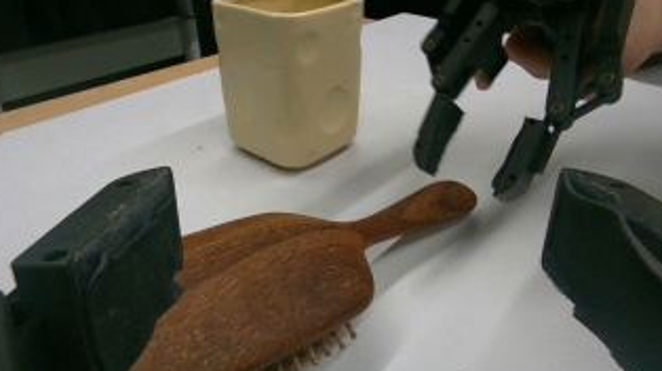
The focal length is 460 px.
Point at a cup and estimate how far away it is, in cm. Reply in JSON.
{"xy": [291, 70], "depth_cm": 28.4}
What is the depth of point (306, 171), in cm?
33.6
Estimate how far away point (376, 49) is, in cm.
57.9
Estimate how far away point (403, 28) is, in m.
0.668
